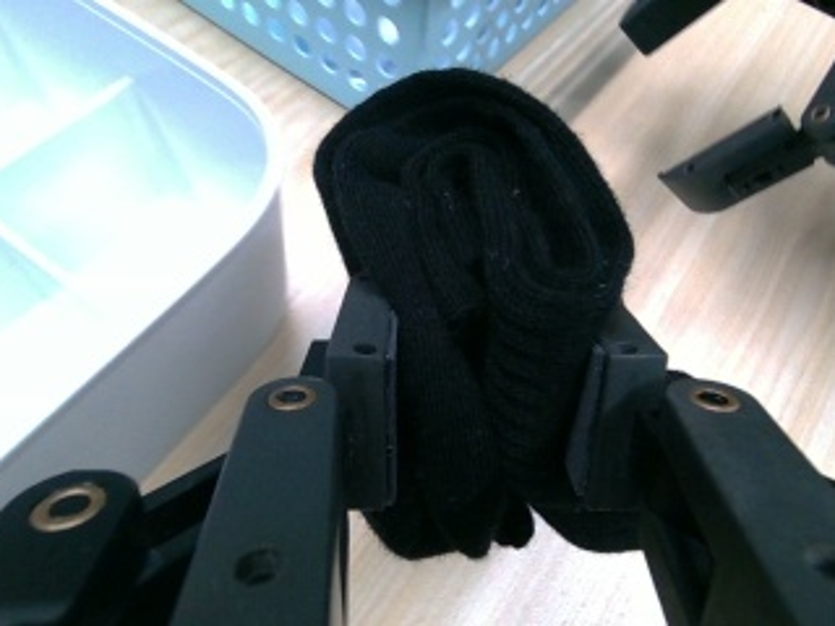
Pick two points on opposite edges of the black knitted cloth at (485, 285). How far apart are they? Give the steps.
True size ≈ 8.3 cm
Opposite edges: (452, 72), (526, 541)
Size in the image = √((526 − 452)² + (541 − 72)²) = 475 px
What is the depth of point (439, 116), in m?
0.094
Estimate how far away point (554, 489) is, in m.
0.091
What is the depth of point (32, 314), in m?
0.191
